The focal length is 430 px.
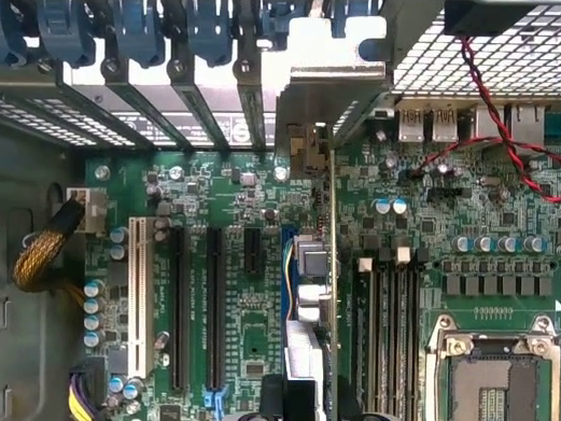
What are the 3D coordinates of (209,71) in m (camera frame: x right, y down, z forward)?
(-0.022, -0.043, 0.132)

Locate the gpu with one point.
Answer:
(308, 279)

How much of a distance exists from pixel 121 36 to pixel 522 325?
245 millimetres

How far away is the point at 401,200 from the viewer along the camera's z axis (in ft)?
0.761

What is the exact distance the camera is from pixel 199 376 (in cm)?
23.5

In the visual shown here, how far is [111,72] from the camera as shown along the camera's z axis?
0.428 feet

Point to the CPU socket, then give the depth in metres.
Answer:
[489, 380], 0.235 metres

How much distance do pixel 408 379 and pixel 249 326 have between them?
0.308 ft

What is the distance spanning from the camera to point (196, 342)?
235 millimetres

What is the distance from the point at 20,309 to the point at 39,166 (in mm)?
69

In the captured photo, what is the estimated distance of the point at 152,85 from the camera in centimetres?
13.7

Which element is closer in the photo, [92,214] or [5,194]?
[5,194]

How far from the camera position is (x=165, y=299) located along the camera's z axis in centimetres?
23.6

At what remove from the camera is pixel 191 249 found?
237 mm

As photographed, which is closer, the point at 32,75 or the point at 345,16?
the point at 345,16

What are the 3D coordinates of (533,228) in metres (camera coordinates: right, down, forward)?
(0.144, 0.011, 0.241)

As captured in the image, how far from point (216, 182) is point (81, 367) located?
0.401 ft

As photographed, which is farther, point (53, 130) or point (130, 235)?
point (130, 235)

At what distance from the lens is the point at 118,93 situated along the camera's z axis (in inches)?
5.53
